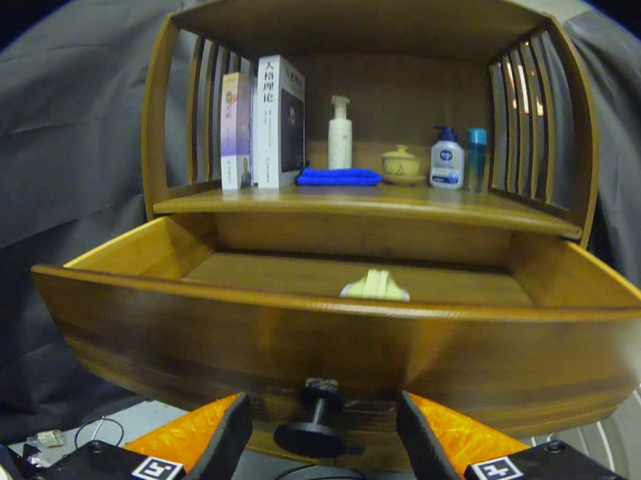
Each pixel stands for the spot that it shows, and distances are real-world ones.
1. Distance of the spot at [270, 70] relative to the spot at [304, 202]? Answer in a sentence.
The distance is about 28.8 cm.
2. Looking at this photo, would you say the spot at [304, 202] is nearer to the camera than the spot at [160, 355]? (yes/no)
no
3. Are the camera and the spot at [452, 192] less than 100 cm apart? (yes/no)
yes
